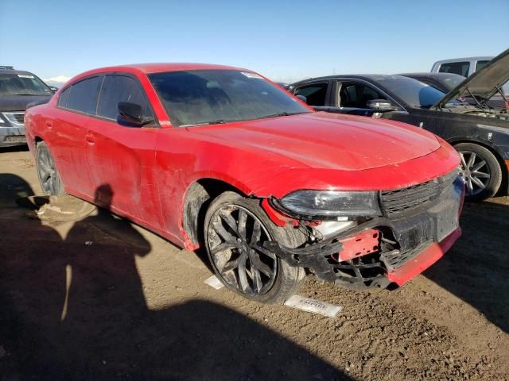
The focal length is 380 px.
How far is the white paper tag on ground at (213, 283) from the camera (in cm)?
294.9
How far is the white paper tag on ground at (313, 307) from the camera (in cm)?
263.5
